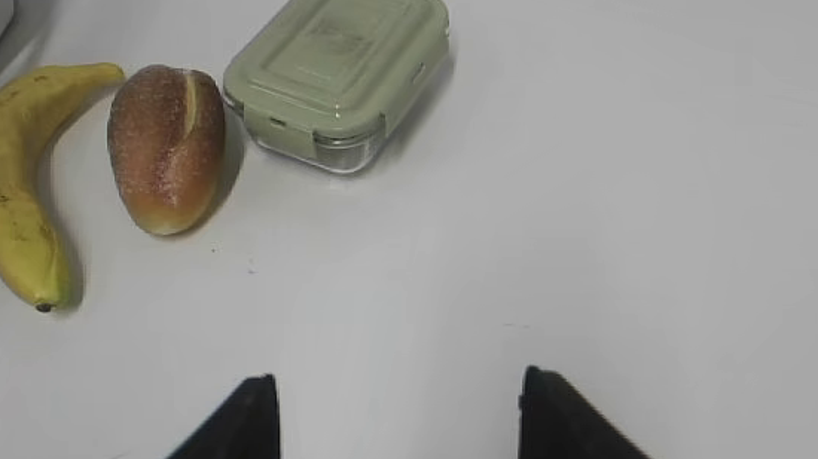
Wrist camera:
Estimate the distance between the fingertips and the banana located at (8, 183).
roughly 37.0 cm
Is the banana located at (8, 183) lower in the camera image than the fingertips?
no
